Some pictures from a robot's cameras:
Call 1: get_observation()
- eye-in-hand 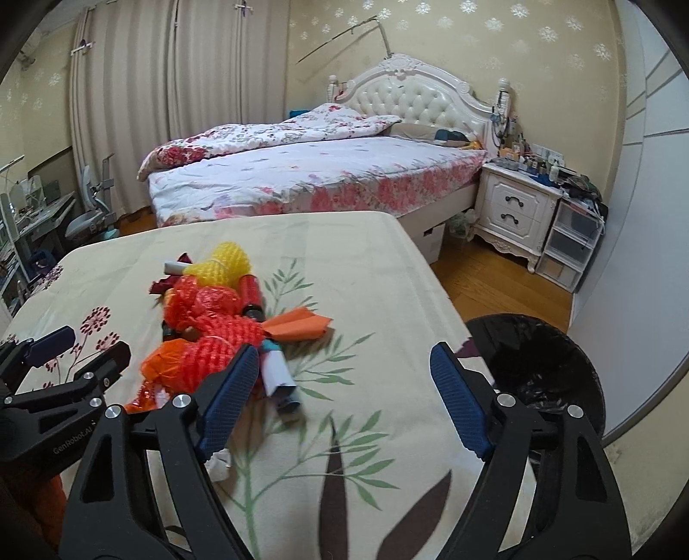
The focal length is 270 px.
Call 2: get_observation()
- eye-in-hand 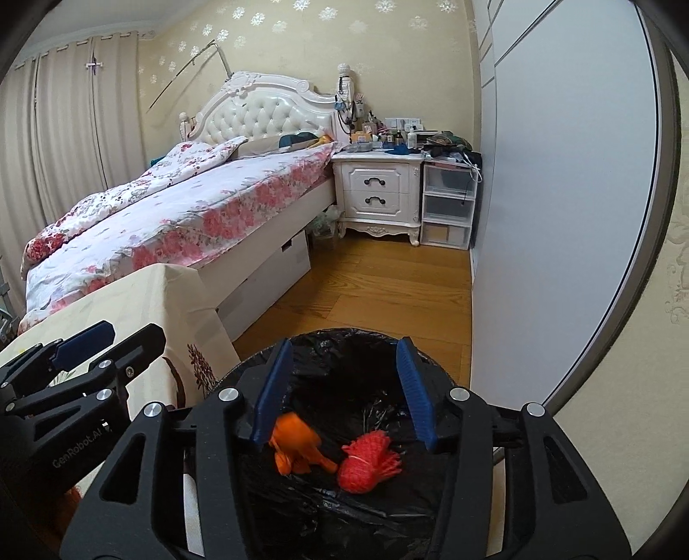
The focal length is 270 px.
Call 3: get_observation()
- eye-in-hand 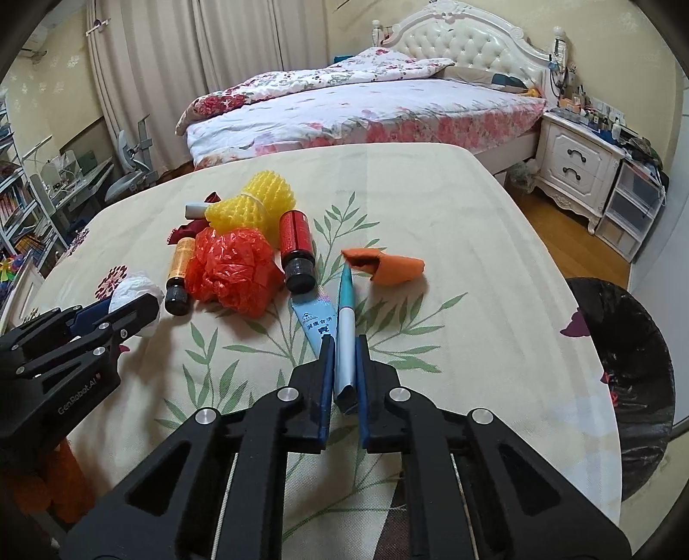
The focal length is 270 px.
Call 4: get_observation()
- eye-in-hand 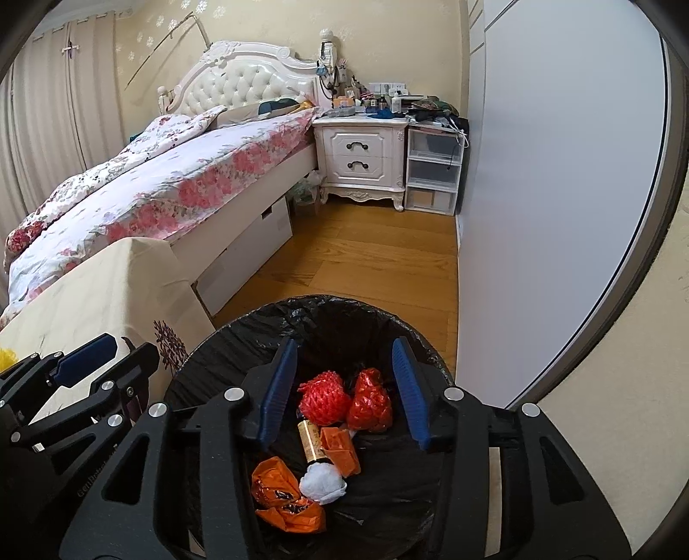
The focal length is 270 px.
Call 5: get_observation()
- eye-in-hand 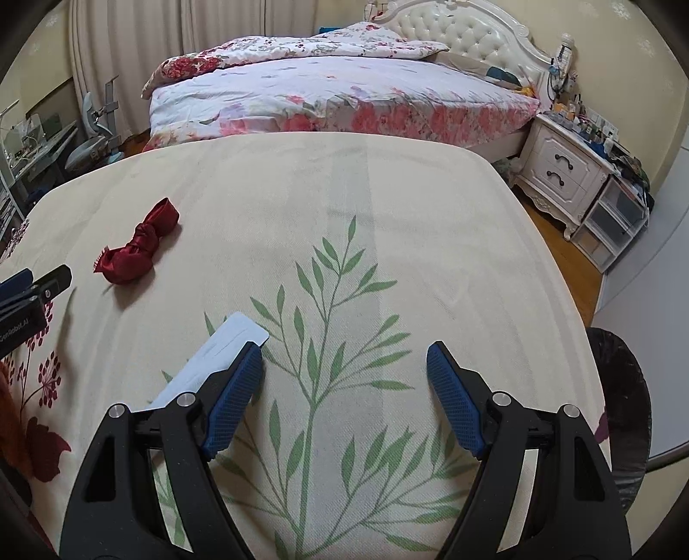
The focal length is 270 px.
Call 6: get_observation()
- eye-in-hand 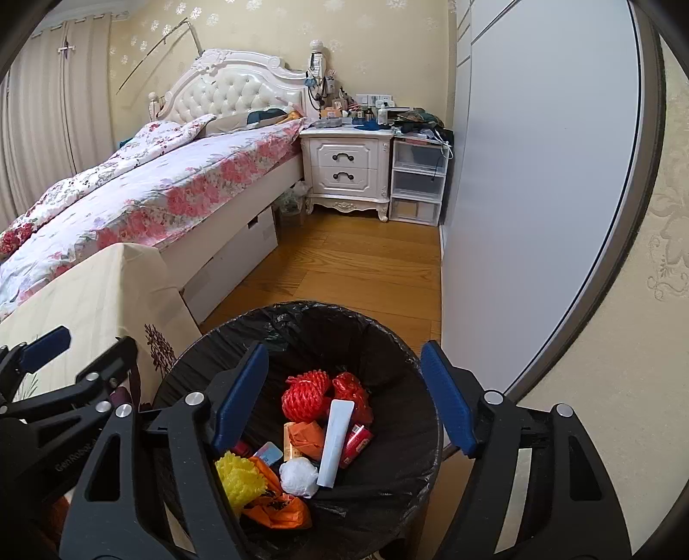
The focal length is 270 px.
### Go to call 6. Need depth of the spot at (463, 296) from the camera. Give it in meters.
It's 0.7 m away.

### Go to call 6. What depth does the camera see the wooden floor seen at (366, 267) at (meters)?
Around 1.3 m.

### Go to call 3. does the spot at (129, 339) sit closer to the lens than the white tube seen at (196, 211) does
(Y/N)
Y.

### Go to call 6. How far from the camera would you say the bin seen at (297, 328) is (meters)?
The depth is 0.3 m.

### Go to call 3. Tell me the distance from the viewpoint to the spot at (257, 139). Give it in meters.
I'd say 0.5 m.

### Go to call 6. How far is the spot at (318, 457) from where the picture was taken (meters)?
The camera is 0.2 m from the spot at (318, 457).

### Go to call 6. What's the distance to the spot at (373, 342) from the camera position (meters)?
The spot at (373, 342) sits about 0.3 m away.

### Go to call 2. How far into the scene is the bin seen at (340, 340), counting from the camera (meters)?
It's about 0.3 m away.

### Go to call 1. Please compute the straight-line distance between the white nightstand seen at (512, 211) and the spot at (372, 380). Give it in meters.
About 1.6 m, straight-line.

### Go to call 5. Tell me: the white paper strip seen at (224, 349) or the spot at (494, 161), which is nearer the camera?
The white paper strip seen at (224, 349) is closer.

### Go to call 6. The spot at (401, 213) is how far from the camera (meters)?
Close to 1.6 m.

